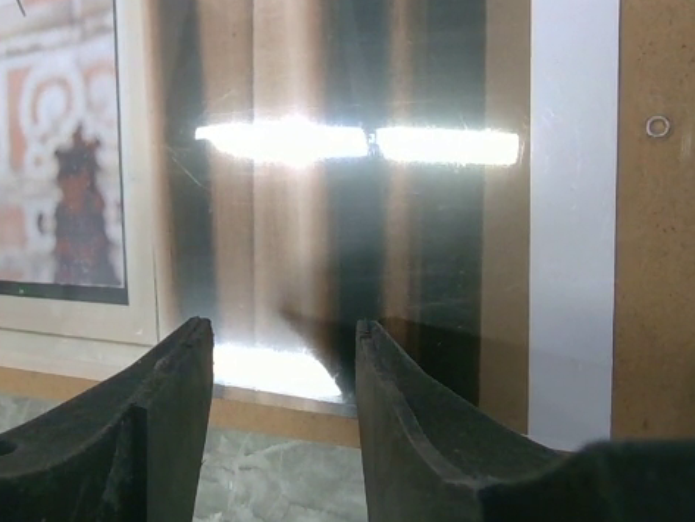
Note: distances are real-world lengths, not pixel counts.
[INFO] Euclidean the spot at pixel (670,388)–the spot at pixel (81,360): 162 millimeters.
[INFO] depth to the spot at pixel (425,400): 95 millimeters.
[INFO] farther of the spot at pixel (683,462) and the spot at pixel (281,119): The spot at pixel (281,119).
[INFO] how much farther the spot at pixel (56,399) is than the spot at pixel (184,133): 33 millimeters.
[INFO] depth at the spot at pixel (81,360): 196 millimeters.
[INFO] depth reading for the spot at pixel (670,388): 132 millimeters.
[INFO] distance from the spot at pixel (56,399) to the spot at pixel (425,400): 156 millimeters.
